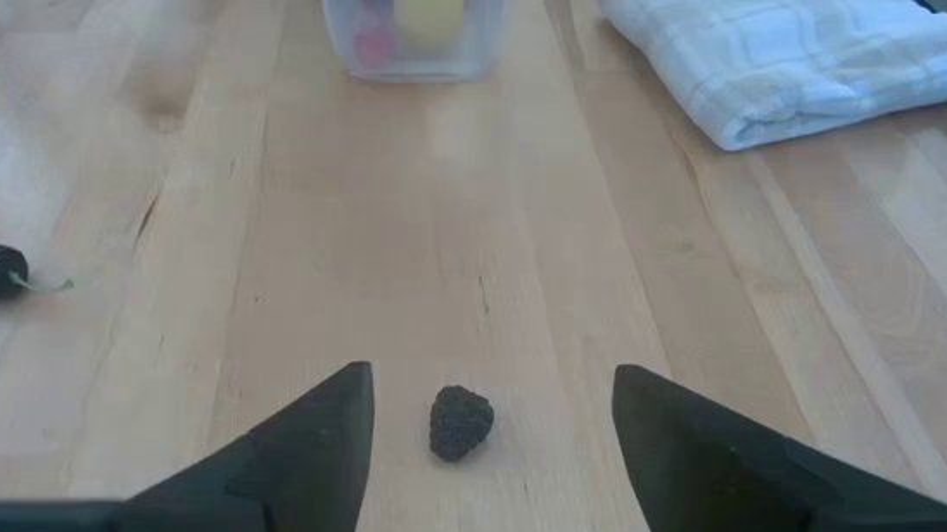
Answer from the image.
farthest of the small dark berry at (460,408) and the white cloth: The white cloth.
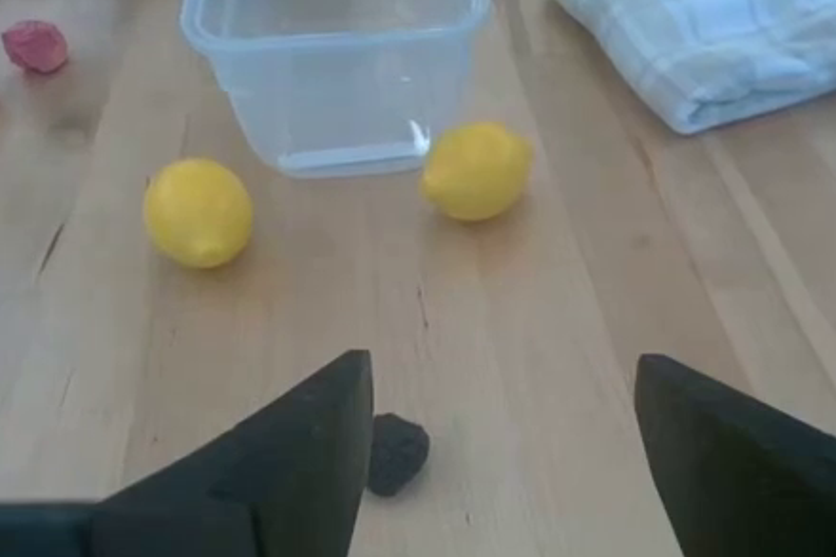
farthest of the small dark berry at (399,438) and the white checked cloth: The white checked cloth.
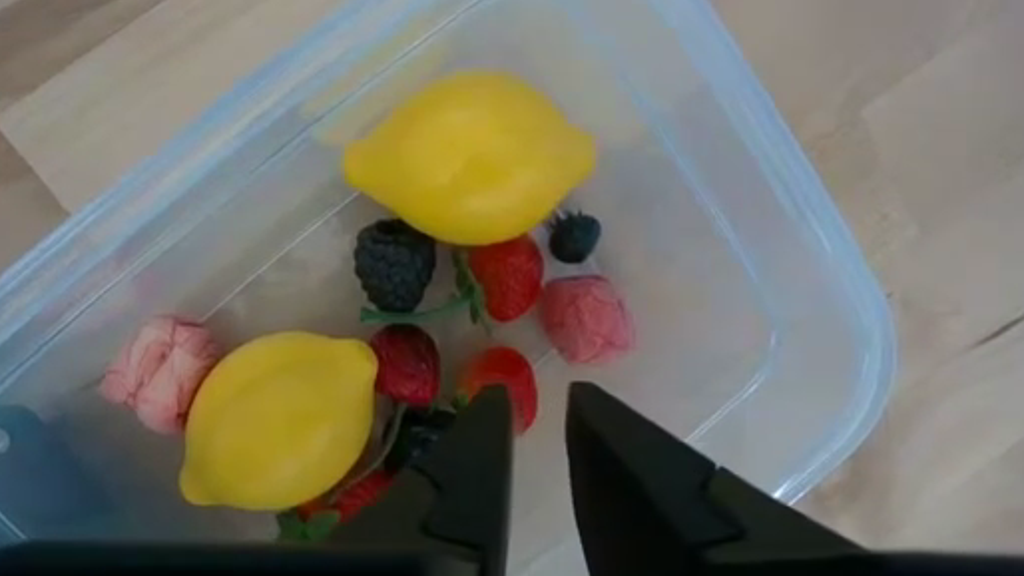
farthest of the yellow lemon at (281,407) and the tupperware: The tupperware.
